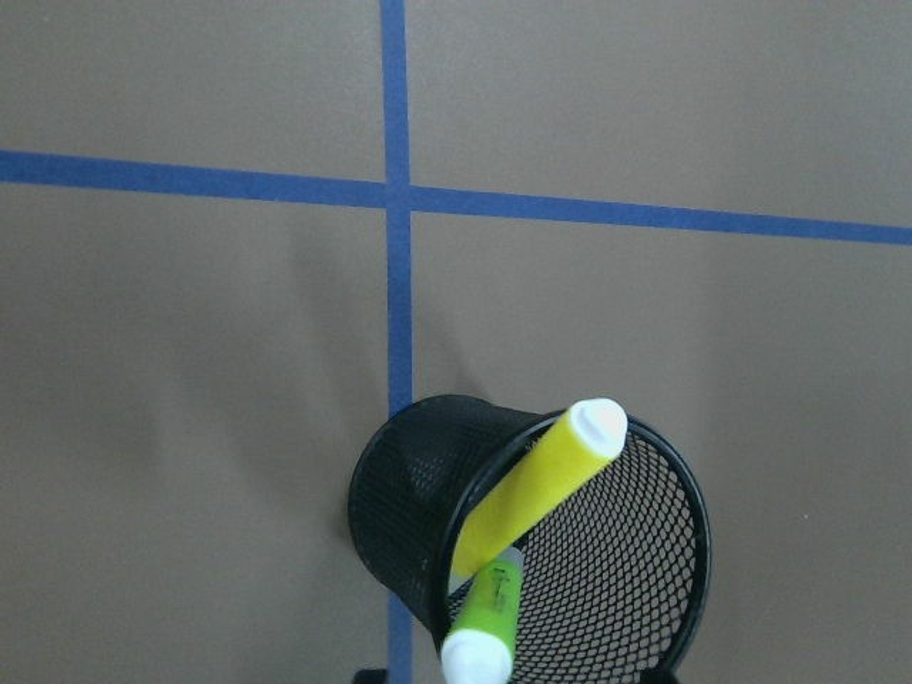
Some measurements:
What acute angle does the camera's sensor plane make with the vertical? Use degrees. 66
